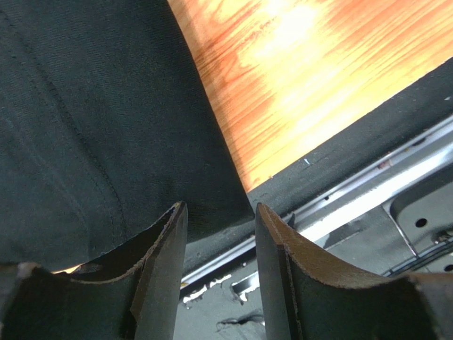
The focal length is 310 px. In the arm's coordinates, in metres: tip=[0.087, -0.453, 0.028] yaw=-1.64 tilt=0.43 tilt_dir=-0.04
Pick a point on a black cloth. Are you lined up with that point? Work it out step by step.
Black cloth: pixel (44, 128)
Where the gripper would land: (221, 197)
Offset right in the picture ~ -0.081 m
Offset up in the picture ~ 0.039 m
Picture right, in the arm's axes = (cos(yaw), sin(yaw)) = (cos(-1.64), sin(-1.64)) = (-0.069, -0.998)
Picture up, in the arm's axes = (-sin(yaw), cos(yaw)) = (0.998, -0.069)
Move = offset right * picture right + offset up * picture up = -0.081 * (-0.069, -0.998) + 0.039 * (0.998, -0.069) = (0.045, 0.078) m
Target = tip + move = (0.087, -0.453) + (0.045, 0.078) = (0.132, -0.375) m
Length of the move = sqrt(0.045**2 + 0.078**2) = 0.090 m
Lined up (within 0.02 m)? 0.090 >= 0.02, so no
